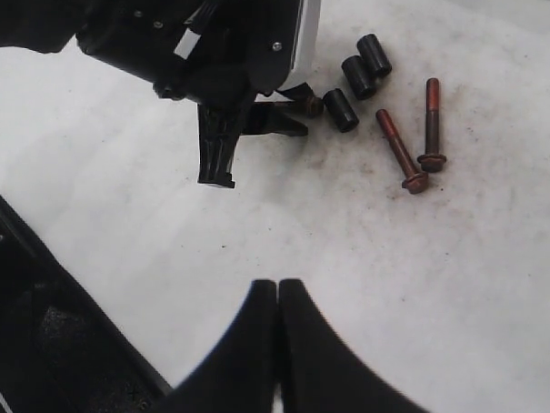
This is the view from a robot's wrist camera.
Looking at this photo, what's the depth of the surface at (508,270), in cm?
30.6 cm
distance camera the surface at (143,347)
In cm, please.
41.3 cm
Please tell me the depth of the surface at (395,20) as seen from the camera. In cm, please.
36.7 cm
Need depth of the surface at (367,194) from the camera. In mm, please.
353 mm
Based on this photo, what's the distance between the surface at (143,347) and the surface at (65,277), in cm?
11.8 cm
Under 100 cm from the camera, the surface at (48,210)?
yes
